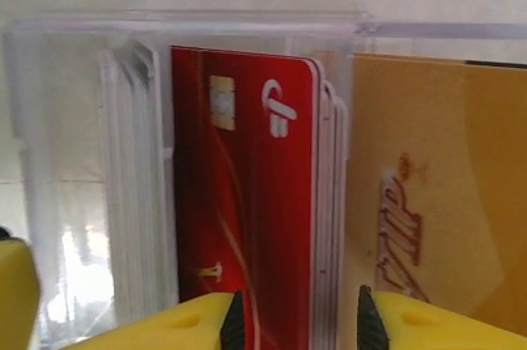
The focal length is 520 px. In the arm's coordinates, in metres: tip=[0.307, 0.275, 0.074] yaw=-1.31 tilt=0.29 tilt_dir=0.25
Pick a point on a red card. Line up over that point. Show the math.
Red card: at (243, 107)
Going straight down, the gripper lands at: (300, 312)
Gap right in the image ≈ -0.010 m
Gap up in the image ≈ 0.037 m
Image right, in the arm's axes = (cos(yaw), sin(yaw)) = (cos(-1.31), sin(-1.31)) = (0.258, -0.966)
Image up, in the arm's axes = (-sin(yaw), cos(yaw)) = (0.966, 0.258)
Move = gap right × image right + gap up × image up = -0.010 × (0.258, -0.966) + 0.037 × (0.966, 0.258) = (0.033, 0.019) m
New position = tip + move = (0.307, 0.275) + (0.033, 0.019) = (0.340, 0.294) m
Distance to move = √(0.033² + 0.019²) = 0.038 m
Lined up before the move (within 0.02 m)? 0.038 ≥ 0.02, so no
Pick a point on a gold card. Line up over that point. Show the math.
Gold card: at (462, 169)
Going straight down, the gripper lands at: (300, 312)
Gap right in the image ≈ 0.029 m
Gap up in the image ≈ 0.027 m
Image right, in the arm's axes = (cos(yaw), sin(yaw)) = (cos(-1.31), sin(-1.31)) = (0.258, -0.966)
Image up, in the arm's axes = (-sin(yaw), cos(yaw)) = (0.966, 0.258)
Move = gap right × image right + gap up × image up = 0.029 × (0.258, -0.966) + 0.027 × (0.966, 0.258) = (0.034, -0.021) m
New position = tip + move = (0.307, 0.275) + (0.034, -0.021) = (0.341, 0.254) m
Distance to move = √(0.034² + (-0.021)²) = 0.040 m
Lined up before the move (within 0.02 m)? 0.040 ≥ 0.02, so no
